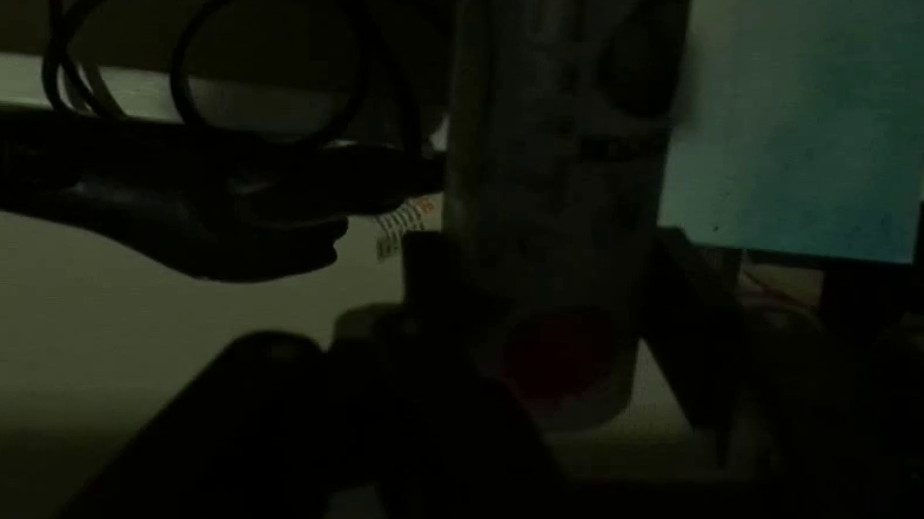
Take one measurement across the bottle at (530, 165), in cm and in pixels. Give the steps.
True size ≈ 3.7 cm
Endpoints: (447, 153), (662, 184)
Size in pixels = sqrt((662 - 447)^2 + (184 - 153)^2) = 217 px
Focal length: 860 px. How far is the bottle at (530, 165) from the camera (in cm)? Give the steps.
Distance = focal length * true size / size in pixels = 860 * 3.7 / 217 = 14.7 cm
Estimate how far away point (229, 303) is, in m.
0.632
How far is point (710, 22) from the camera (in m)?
0.268
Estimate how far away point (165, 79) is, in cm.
34.8
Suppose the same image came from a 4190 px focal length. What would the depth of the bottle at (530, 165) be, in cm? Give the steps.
Distance = focal length * true size / size in pixels = 4190 * 3.7 / 217 = 71.4 cm
